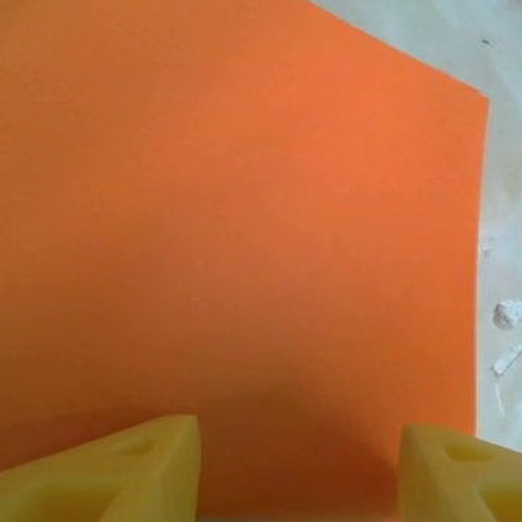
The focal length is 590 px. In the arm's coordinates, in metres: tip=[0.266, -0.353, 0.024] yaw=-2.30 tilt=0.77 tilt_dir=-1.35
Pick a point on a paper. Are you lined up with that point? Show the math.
Paper: pixel (126, 200)
Spot straight below the gripper: (278, 440)
Offset right in the picture ≈ -0.028 m
Offset up in the picture ≈ 0.040 m
Picture right, in the arm's axes = (cos(yaw), sin(yaw)) = (cos(-2.30), sin(-2.30)) = (-0.666, -0.746)
Picture up, in the arm's axes = (-sin(yaw), cos(yaw)) = (0.746, -0.666)
Move = offset right × picture right + offset up × picture up = -0.028 × (-0.666, -0.746) + 0.040 × (0.746, -0.666) = (0.048, -0.006) m
Goal = tip + move = (0.266, -0.353) + (0.048, -0.006) = (0.314, -0.359) m
Distance to move = √(0.048² + (-0.006)²) = 0.048 m
Lined up (within 0.02 m)? 0.048 ≥ 0.02, so no
